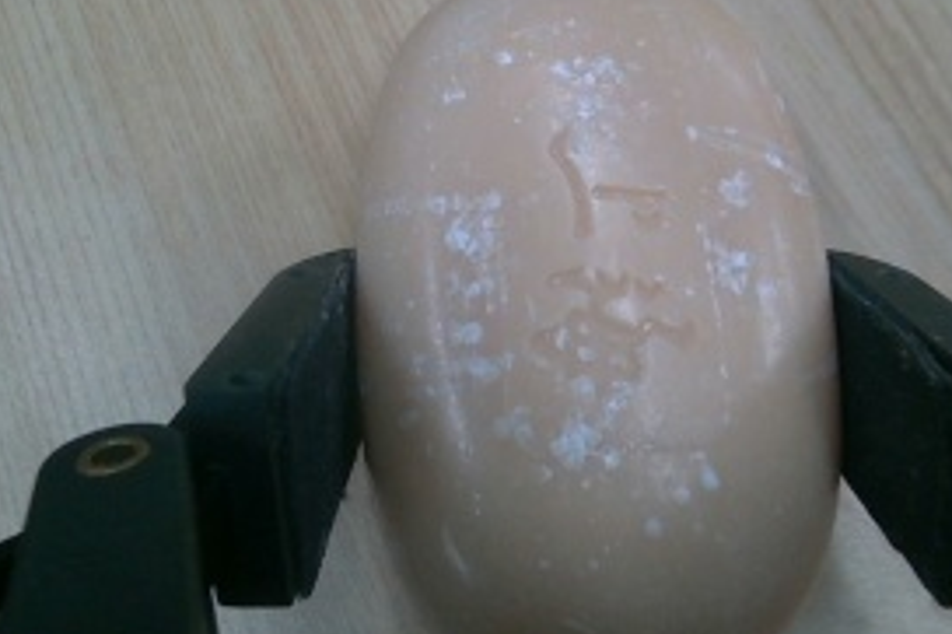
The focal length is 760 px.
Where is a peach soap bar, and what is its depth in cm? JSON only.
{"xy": [596, 366], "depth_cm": 7.6}
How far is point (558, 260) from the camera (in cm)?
7.8
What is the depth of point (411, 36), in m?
0.10
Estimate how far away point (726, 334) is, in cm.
7.8
